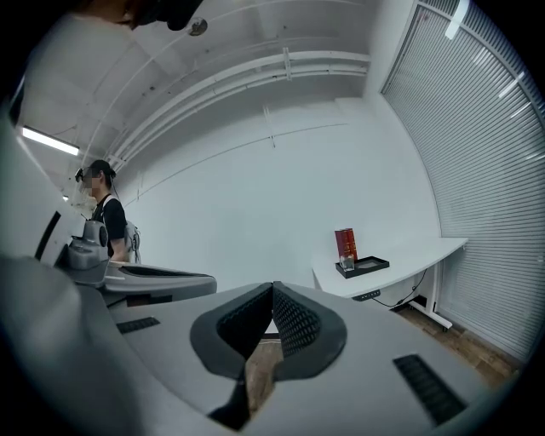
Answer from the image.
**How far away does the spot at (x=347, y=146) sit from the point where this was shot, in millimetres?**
1126 mm

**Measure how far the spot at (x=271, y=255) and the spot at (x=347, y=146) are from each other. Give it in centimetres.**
133.9 cm

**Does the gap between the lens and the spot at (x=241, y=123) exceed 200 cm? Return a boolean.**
false

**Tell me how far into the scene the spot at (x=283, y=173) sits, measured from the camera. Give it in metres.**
1.218 m

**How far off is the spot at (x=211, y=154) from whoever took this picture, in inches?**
55.6 in

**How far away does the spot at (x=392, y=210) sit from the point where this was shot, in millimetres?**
986 mm

